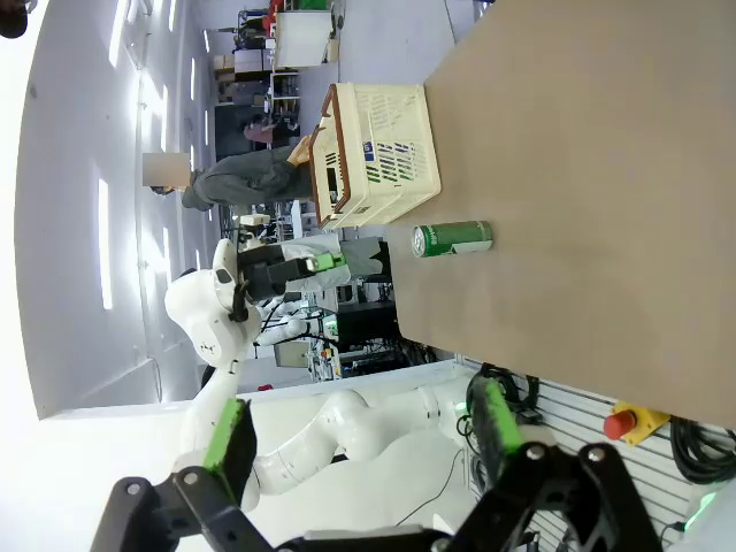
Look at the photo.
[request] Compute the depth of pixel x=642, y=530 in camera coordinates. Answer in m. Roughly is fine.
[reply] 0.07 m
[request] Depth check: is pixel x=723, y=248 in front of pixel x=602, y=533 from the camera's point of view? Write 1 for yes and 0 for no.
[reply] 0
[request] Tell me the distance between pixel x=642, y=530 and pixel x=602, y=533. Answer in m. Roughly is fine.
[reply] 0.01 m
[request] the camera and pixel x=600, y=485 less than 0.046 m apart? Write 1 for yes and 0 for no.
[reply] 0
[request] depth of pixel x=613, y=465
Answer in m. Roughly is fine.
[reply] 0.09 m
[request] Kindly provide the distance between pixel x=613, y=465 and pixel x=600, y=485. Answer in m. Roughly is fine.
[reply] 0.01 m
